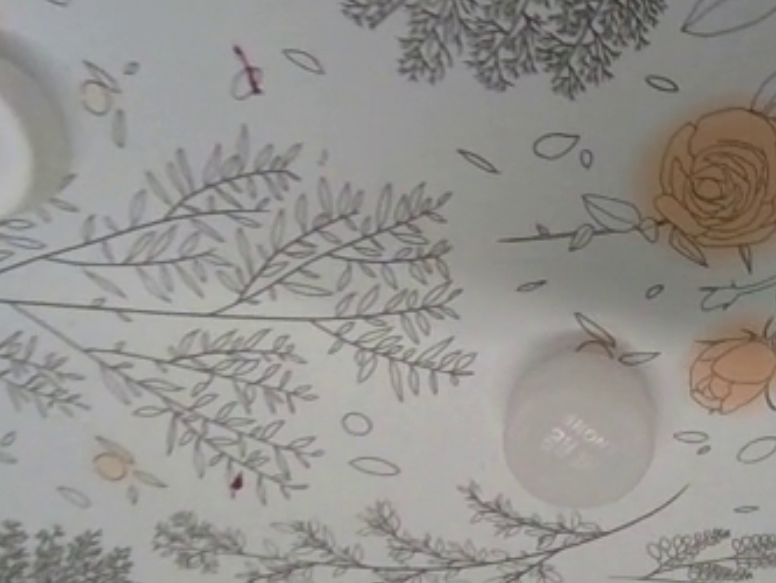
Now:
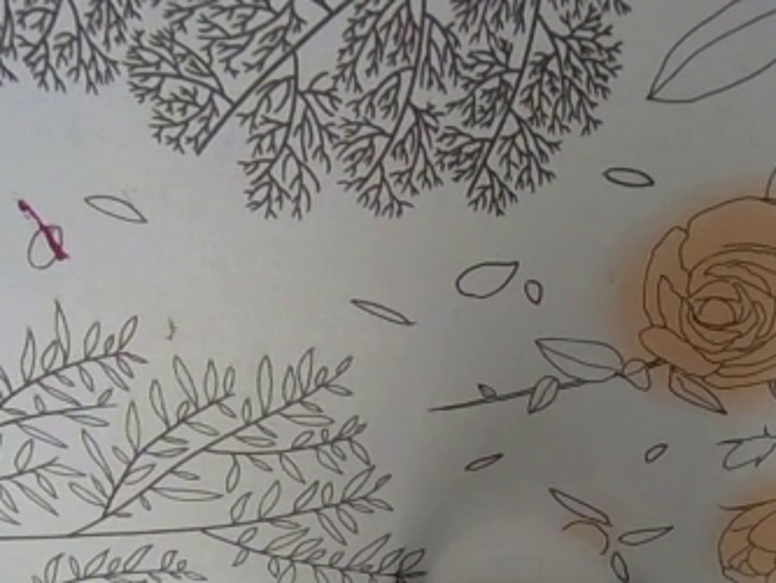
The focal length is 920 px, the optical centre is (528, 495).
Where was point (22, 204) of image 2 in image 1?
[237, 48]
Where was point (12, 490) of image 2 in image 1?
[172, 273]
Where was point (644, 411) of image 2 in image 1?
[650, 258]
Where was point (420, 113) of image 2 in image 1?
[529, 20]
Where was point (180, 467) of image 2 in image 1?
[306, 267]
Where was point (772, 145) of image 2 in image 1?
[759, 73]
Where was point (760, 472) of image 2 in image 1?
[726, 314]
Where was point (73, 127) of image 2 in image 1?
out of view
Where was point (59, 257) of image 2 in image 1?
[254, 92]
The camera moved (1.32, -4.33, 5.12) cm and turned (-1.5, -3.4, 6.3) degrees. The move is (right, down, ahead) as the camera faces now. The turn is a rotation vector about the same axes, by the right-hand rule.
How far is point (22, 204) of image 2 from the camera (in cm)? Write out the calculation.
In image 1: (237, 48)
Lens distortion: small
Without the rotation = (237, 48) rotated by (1.5, 3.4, -6.3) degrees = (245, 58)
Shift in x = 245 − 22 = 223 px
Pixels from centre = 245 − 528 = -283 px
Depth = (focal length × move right − pixels from centre × move ahead) ÷ shift = (920 × 1.32 − (-283) × 5.12) ÷ 223 = (1214.4 − (-1448.96)) ÷ 223 = 2663.36 ÷ 223 = 11.9 cm
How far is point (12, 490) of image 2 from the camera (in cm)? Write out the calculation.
In image 1: (172, 273)
Lens distortion: small
Without the rotation = (172, 273) rotated by (1.5, 3.4, -6.3) degrees = (208, 289)
Shift in y = 289 − 490 = -201 px
Pixels from centre = 289 − 495 = -206 px
Depth = (focal length × move down − pixels from centre × move ahead) ÷ shift = (920 × (-4.33) − (-206) × 5.12) ÷ (-201) = (-3983.6 − (-1054.72)) ÷ (-201) = -2928.88 ÷ (-201) = 14.6 cm
